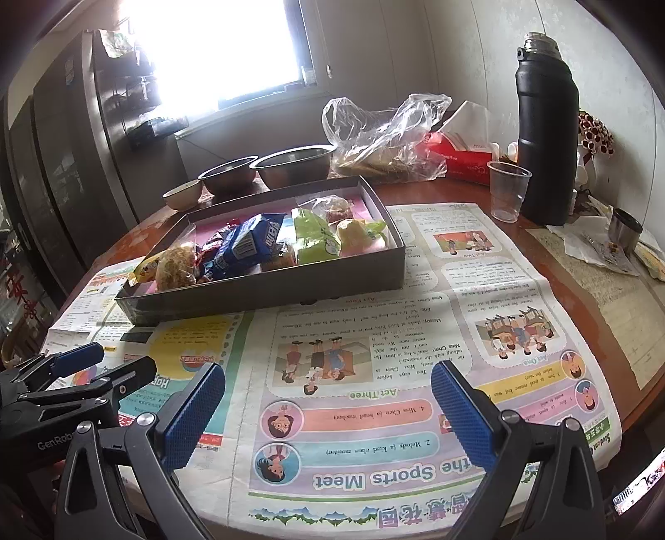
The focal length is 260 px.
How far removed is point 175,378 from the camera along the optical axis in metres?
0.172

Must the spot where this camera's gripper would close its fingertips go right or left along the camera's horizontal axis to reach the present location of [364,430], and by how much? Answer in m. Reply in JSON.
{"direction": "right", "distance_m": 0.019}

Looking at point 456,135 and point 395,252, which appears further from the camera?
point 456,135

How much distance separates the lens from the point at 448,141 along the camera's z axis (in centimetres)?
39.8

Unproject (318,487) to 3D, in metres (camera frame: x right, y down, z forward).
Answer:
(-0.006, 0.105, 0.107)

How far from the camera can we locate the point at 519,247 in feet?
0.775

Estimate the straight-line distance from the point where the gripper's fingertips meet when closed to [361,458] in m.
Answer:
0.059

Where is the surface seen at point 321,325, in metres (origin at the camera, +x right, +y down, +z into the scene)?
(-0.007, 0.027, 0.197)

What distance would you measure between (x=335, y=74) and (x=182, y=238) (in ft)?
4.120

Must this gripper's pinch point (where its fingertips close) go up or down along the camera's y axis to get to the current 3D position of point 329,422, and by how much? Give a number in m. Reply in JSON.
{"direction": "down", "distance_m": 0.042}

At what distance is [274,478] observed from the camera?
0.367 feet

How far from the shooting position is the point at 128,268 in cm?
36.2

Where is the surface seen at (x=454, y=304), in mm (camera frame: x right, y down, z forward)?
(101, 11, 189)

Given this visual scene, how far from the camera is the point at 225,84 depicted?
40.27 inches

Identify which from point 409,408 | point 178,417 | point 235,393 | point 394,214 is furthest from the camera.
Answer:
point 394,214

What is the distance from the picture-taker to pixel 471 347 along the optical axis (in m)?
0.158

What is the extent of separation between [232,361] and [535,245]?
0.350 meters

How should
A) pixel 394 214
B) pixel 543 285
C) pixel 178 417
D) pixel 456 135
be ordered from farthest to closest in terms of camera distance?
pixel 456 135, pixel 394 214, pixel 543 285, pixel 178 417

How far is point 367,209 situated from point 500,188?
18.8 centimetres

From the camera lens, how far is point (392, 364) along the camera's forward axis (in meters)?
0.161

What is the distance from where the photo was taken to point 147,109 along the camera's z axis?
72.4cm

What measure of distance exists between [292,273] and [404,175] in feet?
1.142

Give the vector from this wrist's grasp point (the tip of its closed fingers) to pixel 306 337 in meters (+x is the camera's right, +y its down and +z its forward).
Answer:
(-0.019, -0.001, 0.061)

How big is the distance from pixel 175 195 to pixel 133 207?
1.846 ft

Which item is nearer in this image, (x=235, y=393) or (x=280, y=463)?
(x=280, y=463)

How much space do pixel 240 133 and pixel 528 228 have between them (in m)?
1.413

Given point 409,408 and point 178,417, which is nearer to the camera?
point 178,417
